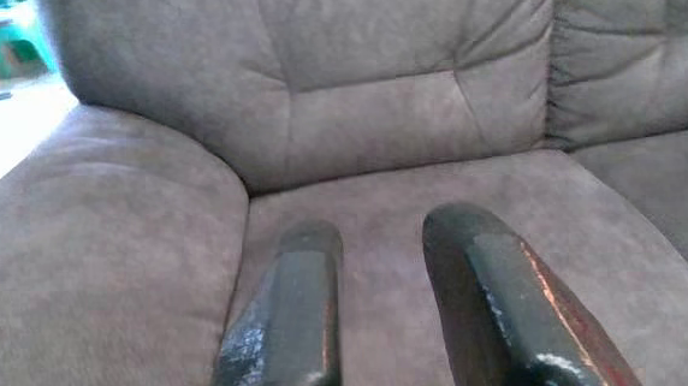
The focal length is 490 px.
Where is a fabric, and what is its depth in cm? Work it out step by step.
Position in the image: (312, 82)
Edges: (72, 88), (545, 88)
Size in pixels = 545 - 72 = 473 px
Physical size ≈ 63.7 cm
Distance from the camera = focal length · physical size / size in pixels = 490 · 63.7 / 473 = 66.0 cm
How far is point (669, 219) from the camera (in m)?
0.538
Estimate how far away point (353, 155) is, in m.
0.654
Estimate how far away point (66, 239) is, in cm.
42.1
